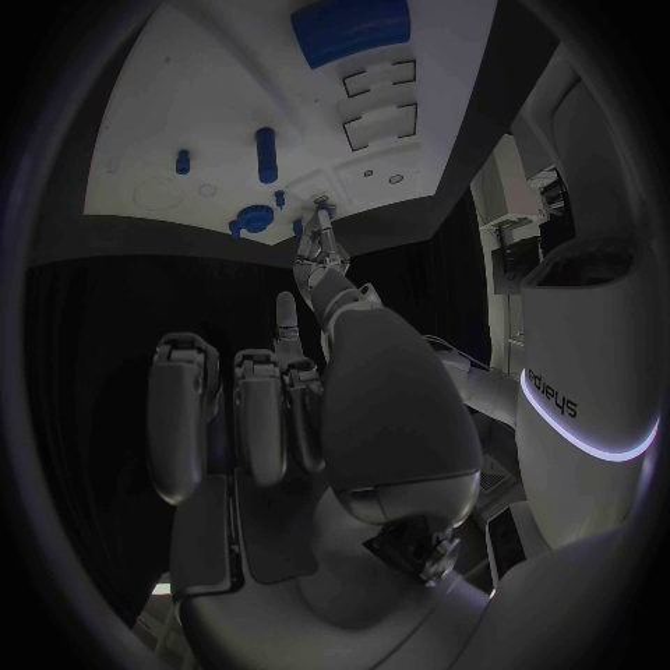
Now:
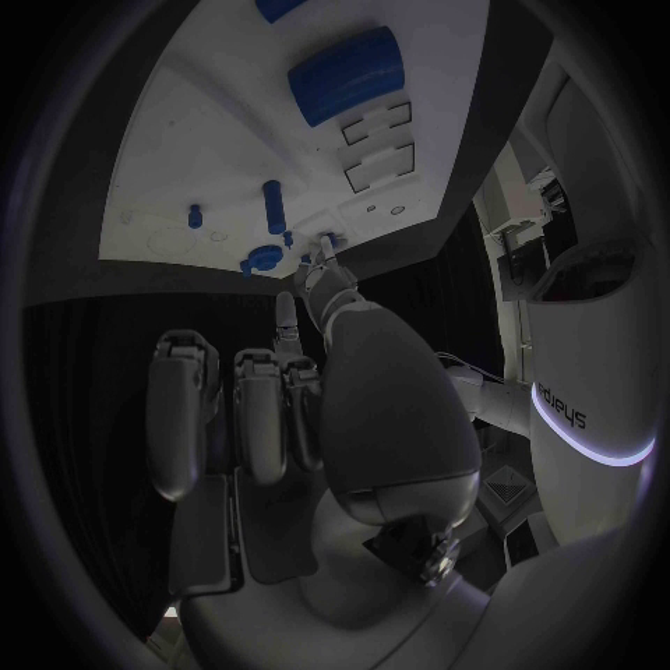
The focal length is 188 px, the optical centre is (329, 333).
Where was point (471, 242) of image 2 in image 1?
[466, 230]
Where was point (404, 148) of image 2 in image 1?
[406, 107]
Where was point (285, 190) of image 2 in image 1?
[279, 140]
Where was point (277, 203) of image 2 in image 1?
[270, 155]
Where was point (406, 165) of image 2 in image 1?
[408, 127]
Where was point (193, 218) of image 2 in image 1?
[180, 164]
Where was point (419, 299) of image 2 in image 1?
[411, 281]
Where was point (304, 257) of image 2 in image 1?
[297, 223]
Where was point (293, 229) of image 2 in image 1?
[286, 189]
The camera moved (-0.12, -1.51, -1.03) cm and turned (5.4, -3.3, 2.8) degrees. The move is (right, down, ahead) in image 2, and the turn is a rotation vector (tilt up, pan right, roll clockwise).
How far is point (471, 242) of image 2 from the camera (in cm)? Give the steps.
In image 1: (466, 230)
Lens distortion: too large to triangulate
Depth: about 103.0 cm
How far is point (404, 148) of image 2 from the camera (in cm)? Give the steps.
In image 1: (406, 107)
Lens distortion: too large to triangulate
Depth: about 13.1 cm
